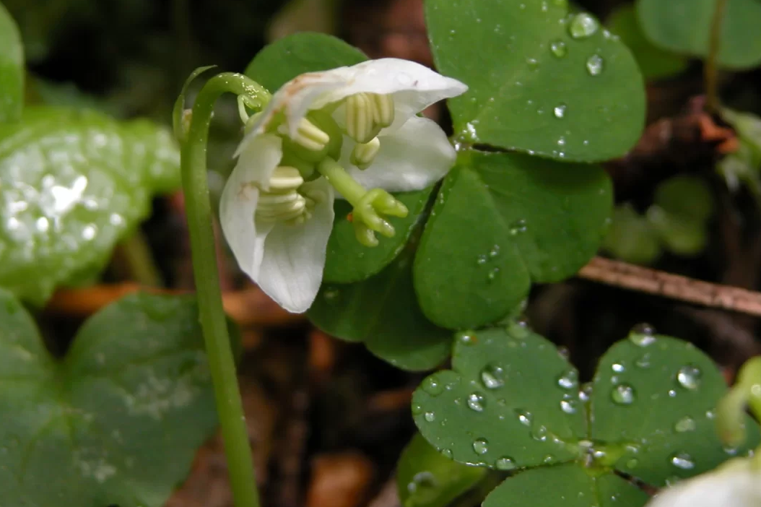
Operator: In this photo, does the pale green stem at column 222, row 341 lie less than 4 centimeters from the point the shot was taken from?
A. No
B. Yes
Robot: A
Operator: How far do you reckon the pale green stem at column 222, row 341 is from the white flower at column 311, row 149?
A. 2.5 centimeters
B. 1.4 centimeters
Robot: B
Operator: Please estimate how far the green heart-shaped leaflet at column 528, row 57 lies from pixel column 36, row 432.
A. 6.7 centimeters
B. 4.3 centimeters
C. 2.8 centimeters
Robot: B
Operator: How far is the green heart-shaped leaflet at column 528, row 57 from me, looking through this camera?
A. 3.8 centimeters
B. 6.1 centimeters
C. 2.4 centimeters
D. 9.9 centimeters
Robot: D
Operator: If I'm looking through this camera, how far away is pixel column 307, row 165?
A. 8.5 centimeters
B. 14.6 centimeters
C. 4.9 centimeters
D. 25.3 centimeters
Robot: A
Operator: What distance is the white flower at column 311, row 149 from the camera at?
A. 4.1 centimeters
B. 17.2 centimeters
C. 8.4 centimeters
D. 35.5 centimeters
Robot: C
